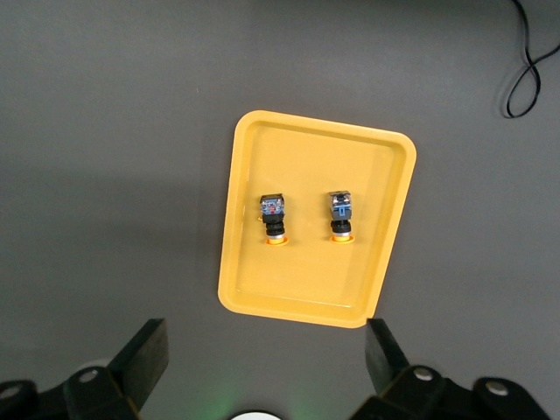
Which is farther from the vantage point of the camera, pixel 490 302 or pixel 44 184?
pixel 490 302

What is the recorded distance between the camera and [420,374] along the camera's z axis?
103 millimetres

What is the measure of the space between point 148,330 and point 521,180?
1.931ft

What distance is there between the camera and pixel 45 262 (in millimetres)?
584

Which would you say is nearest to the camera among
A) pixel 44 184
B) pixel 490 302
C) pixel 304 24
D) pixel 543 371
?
pixel 304 24

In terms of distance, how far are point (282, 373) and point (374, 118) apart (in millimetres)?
492

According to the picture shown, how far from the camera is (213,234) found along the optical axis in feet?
1.850

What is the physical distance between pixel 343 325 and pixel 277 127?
35.0 cm

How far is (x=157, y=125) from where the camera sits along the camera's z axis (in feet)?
1.678

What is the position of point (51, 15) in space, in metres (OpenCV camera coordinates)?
(-0.323, -0.274, 0.469)

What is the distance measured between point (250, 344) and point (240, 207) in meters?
0.271

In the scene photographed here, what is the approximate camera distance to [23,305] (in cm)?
61.1

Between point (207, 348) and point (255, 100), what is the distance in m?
0.454

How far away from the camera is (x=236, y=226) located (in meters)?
0.540

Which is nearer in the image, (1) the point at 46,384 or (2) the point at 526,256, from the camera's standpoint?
(2) the point at 526,256

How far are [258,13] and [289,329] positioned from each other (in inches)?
20.24

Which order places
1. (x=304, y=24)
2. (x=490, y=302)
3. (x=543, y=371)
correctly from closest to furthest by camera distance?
(x=304, y=24)
(x=490, y=302)
(x=543, y=371)

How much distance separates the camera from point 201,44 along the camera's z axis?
18.76 inches

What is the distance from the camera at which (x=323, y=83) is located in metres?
0.489

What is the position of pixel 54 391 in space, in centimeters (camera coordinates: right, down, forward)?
(-7.2, 5.7, 10.6)

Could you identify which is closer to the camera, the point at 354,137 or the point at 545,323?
the point at 354,137

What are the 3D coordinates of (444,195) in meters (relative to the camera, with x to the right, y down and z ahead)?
(0.257, -0.025, 0.537)

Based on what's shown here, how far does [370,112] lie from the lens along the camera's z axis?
19.70 inches
